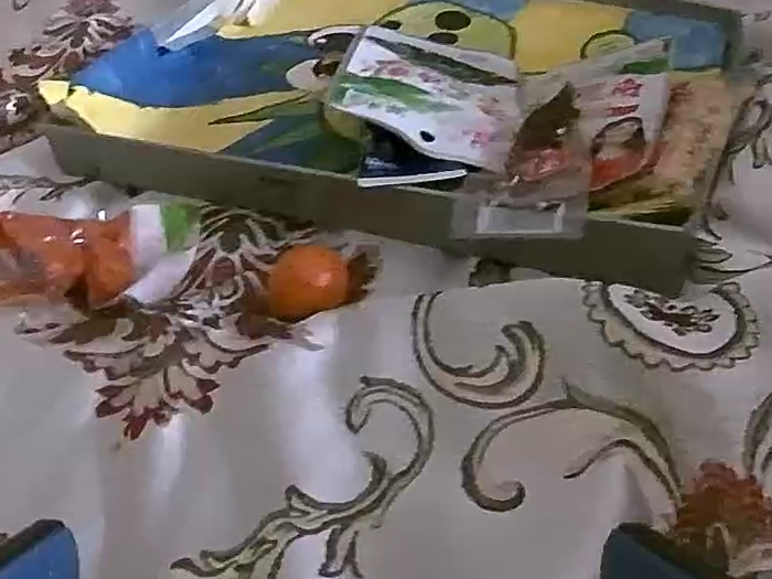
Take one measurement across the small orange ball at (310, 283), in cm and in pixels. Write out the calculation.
Physical size ~ 3.3 cm
Endpoints: (268, 283), (350, 283)
Size in pixels = 350 - 268 = 82 px
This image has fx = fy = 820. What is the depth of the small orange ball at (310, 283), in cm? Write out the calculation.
Distance = focal length * physical size / size in pixels = 820 * 3.3 / 82 = 33.0 cm
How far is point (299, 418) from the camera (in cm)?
27.3
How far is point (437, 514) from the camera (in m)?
0.240
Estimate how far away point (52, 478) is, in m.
0.262
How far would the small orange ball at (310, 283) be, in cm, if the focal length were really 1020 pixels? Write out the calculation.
Distance = focal length * physical size / size in pixels = 1020 * 3.3 / 82 = 41.0 cm
